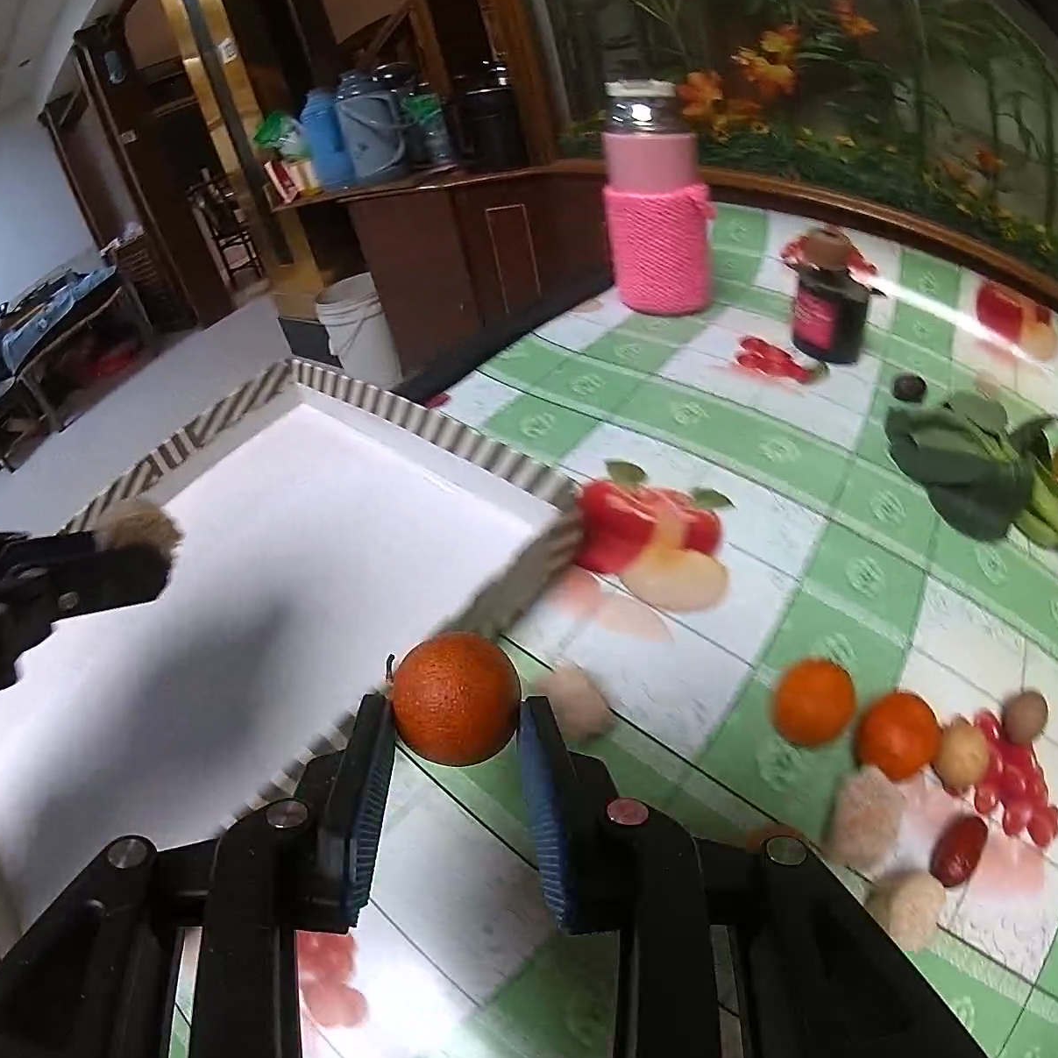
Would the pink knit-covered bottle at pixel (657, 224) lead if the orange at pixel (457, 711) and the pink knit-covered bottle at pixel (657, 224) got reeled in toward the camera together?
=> No.
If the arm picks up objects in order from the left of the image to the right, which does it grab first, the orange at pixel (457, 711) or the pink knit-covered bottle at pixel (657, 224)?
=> The orange.
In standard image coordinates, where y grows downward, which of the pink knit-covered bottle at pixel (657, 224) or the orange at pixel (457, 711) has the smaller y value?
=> The pink knit-covered bottle.
